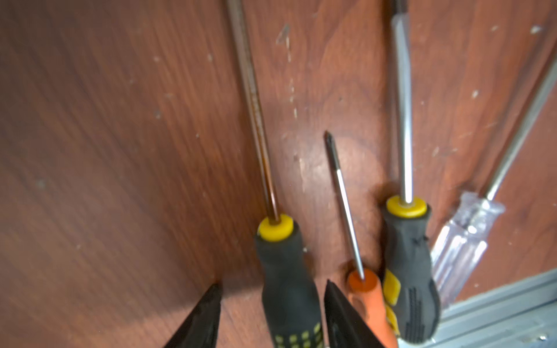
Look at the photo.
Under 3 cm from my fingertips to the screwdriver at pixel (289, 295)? yes
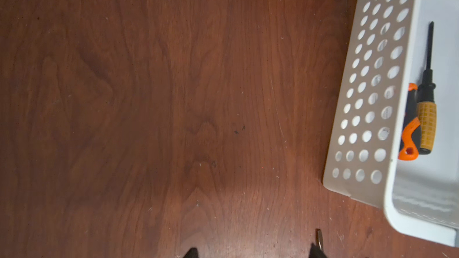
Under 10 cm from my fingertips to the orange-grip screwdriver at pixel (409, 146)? no
